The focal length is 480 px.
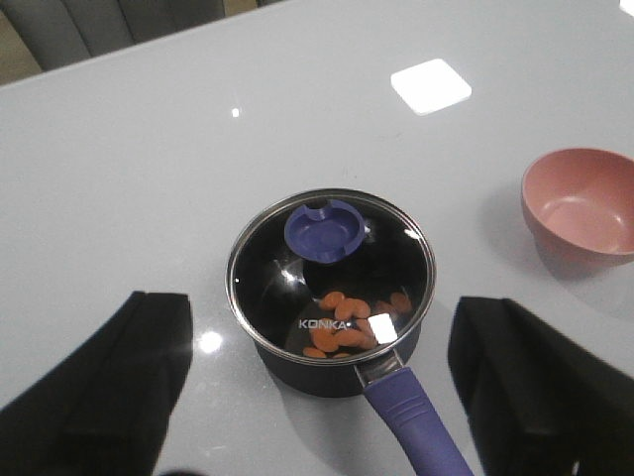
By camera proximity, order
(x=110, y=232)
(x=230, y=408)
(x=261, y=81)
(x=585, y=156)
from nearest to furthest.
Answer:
(x=230, y=408) → (x=585, y=156) → (x=110, y=232) → (x=261, y=81)

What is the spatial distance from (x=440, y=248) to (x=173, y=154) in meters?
0.36

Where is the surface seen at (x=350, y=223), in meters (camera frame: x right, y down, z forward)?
(0.024, 0.006, 0.366)

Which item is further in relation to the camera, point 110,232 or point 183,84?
point 183,84

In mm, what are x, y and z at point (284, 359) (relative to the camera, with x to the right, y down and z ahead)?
(-24, 104, 354)

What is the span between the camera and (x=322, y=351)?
0.43 m

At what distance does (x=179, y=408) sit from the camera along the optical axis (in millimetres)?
421

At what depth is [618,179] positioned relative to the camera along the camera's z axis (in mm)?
491

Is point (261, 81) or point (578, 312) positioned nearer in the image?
point (578, 312)

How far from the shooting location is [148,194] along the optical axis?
1.932ft

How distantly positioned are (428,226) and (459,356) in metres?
0.43

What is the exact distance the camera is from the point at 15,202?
0.60 metres

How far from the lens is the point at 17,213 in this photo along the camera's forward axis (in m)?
0.59

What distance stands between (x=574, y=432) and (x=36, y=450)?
75 mm

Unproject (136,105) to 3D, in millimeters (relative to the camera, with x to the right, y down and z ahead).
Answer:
(-261, -159, 703)

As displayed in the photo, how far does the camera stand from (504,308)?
0.321ft

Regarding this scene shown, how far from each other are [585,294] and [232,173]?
40.5cm

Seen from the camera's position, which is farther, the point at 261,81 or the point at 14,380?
the point at 261,81

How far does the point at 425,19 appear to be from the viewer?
78.3 centimetres

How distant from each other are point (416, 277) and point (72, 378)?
1.101 feet

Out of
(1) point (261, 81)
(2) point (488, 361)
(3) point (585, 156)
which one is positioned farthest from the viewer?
(1) point (261, 81)

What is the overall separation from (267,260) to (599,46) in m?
0.59

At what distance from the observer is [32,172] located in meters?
0.63
